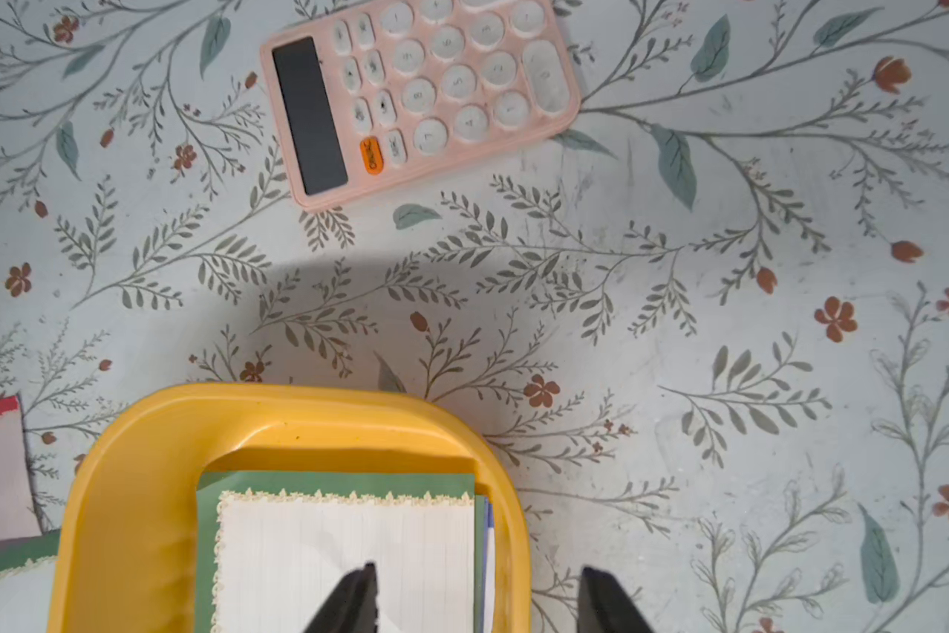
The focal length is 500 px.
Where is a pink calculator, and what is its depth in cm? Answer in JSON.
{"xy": [408, 86], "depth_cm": 23.4}
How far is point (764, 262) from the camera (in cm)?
22.1
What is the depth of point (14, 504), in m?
0.246
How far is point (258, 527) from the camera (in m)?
0.221
